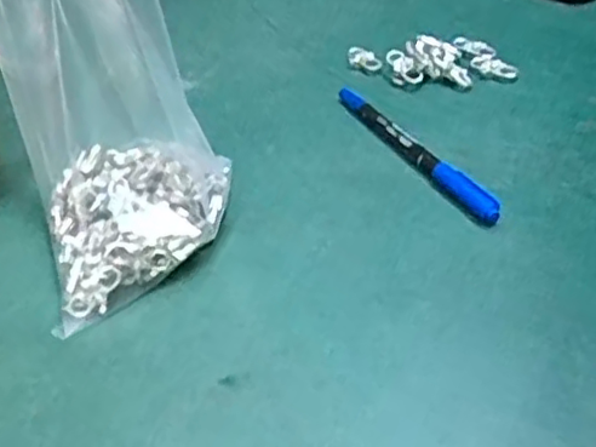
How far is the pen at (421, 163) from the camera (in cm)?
42.0
